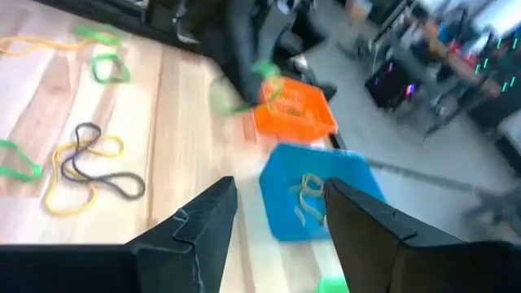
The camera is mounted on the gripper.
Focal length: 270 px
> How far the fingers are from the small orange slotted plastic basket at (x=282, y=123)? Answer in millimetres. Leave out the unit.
347
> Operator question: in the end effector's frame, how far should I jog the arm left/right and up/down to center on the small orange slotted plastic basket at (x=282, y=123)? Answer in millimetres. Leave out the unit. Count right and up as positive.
[29, -70]
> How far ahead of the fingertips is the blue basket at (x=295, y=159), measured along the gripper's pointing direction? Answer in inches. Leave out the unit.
11.0
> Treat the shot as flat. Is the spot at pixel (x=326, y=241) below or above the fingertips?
below
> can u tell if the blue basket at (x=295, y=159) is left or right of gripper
right
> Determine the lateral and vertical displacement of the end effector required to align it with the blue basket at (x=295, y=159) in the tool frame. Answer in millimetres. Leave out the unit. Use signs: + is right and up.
[45, -112]
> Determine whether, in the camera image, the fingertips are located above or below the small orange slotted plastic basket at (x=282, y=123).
below
